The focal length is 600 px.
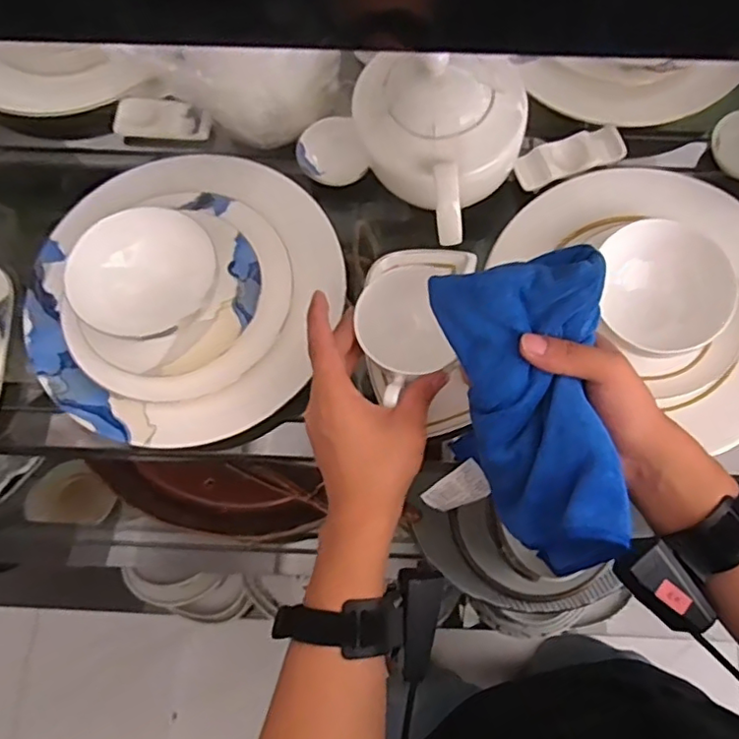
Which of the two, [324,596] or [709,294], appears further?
[709,294]

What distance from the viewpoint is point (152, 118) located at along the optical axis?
640mm

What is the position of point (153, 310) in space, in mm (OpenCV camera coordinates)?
(-165, -43, 528)

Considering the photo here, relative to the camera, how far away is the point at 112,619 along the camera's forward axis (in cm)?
156.7

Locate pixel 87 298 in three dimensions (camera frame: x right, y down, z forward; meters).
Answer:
(-0.207, -0.049, 0.511)

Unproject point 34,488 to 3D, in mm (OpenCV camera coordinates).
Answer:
(-617, 238, 1257)

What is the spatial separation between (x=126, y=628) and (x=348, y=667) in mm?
1411

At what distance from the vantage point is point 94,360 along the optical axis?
529 mm

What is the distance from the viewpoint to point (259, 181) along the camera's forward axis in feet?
1.896

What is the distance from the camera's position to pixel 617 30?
44.7 centimetres

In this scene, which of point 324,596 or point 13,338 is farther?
point 13,338

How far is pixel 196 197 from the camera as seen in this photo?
0.582 meters

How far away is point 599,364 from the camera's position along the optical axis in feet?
1.093

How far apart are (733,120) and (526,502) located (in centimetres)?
41.4

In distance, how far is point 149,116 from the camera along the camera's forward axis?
641 millimetres

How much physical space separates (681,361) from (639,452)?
16.0 centimetres

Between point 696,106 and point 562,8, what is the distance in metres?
0.158

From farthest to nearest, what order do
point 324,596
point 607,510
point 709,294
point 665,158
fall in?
1. point 665,158
2. point 709,294
3. point 324,596
4. point 607,510

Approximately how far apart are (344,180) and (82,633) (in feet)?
4.697

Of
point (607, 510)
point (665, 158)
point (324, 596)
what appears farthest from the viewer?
point (665, 158)

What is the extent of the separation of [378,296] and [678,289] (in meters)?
0.236

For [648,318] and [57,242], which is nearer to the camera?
[648,318]

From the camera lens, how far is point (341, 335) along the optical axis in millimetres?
444
